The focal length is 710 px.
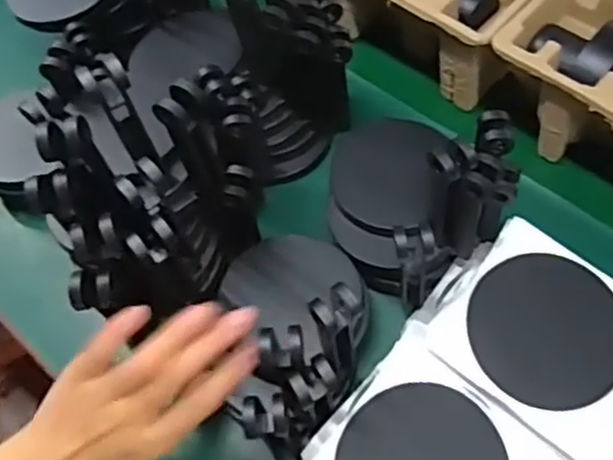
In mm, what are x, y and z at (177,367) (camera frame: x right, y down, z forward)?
(-67, 70, 397)

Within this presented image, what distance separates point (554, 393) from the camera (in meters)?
0.413

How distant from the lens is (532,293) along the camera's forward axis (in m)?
0.444

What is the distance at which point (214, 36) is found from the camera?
2.003ft

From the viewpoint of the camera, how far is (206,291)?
1.663ft

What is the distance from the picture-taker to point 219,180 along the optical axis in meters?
0.465

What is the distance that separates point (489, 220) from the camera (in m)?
0.497

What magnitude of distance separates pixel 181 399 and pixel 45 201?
12.9cm

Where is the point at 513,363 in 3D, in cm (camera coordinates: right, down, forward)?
(12.3, 7.6, 42.4)

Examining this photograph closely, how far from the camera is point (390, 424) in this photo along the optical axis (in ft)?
1.400

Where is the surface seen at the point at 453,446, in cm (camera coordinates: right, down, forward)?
(8.4, 11.9, 41.7)

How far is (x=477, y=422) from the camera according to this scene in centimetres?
42.0

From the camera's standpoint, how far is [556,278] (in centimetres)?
44.7

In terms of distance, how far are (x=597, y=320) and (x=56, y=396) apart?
1.044 feet

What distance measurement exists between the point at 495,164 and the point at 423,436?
16.3 cm
